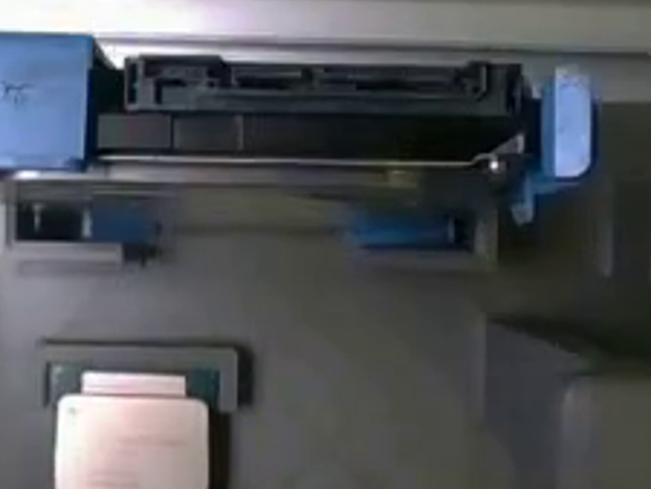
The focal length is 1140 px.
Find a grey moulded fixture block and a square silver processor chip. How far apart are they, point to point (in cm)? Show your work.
Grey moulded fixture block: pixel (366, 461), depth ≈ 32.5 cm
Square silver processor chip: pixel (137, 461), depth ≈ 31.2 cm
Offset across the image ≈ 6.4 cm
Depth offset = 32.5 - 31.2 = 1.3 cm
Straight-line distance = √(offset across the image² + depth offset²) = √(6.4² + 1.3²) = 6.5 cm
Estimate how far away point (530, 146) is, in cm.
17.3
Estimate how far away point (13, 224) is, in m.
0.287
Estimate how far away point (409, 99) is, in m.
0.173
